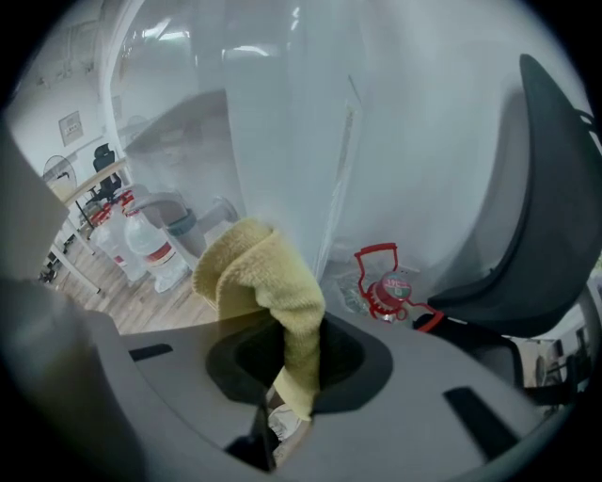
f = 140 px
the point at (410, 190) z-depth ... 24.9 centimeters
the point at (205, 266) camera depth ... 8.4 centimeters
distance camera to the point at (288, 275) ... 8.1 centimeters
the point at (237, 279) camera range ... 7.8 centimeters
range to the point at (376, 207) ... 30.5 centimeters
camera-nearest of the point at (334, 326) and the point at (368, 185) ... the point at (334, 326)
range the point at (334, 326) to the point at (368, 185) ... 29.2 centimeters
